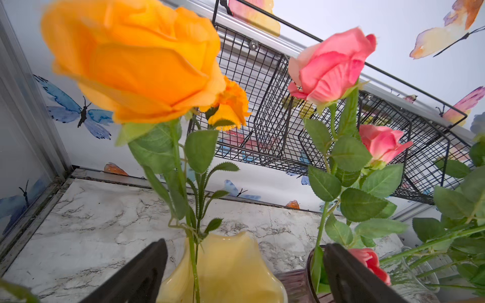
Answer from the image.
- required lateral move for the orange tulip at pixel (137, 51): left
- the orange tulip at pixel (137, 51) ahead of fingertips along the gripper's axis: 0.7 inches
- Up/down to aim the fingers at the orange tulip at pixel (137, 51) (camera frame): up
